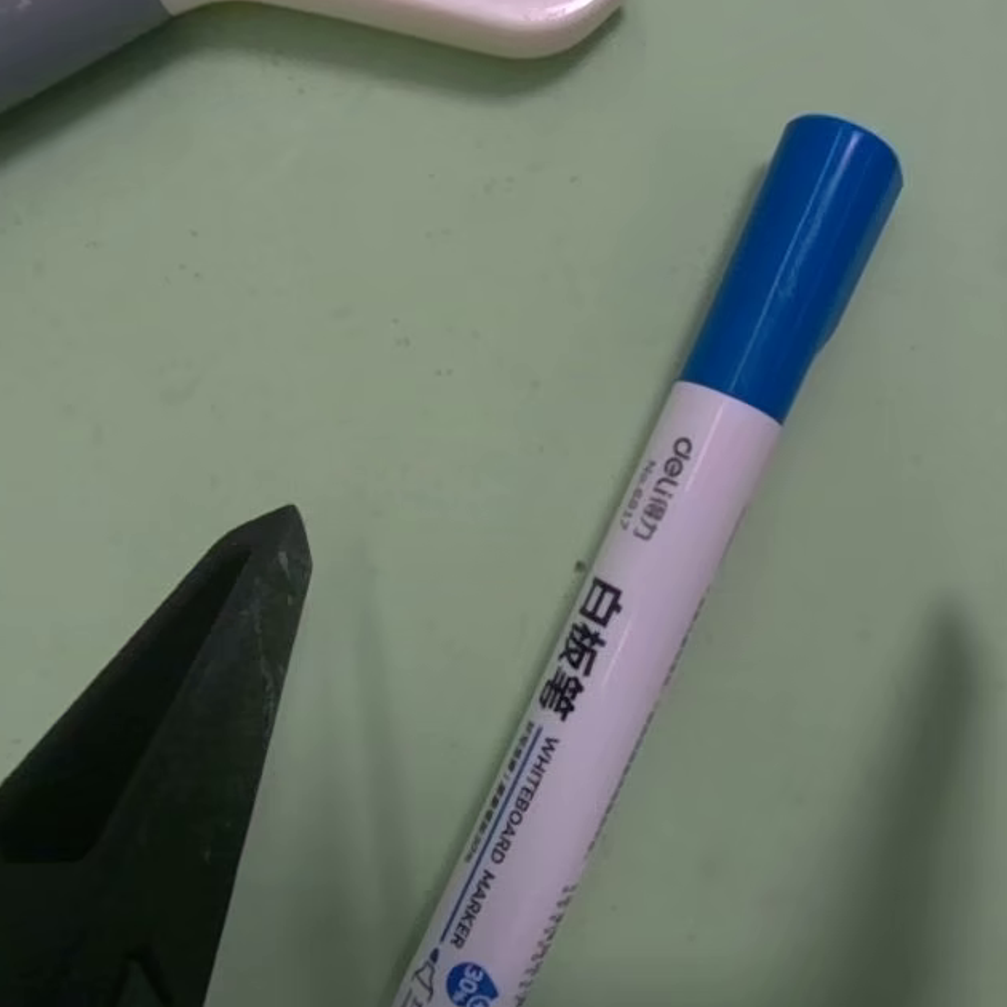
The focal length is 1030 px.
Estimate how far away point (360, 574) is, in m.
0.146
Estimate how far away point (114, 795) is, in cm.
8.0
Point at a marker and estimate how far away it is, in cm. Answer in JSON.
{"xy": [590, 713], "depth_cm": 13.4}
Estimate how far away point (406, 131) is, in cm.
14.2
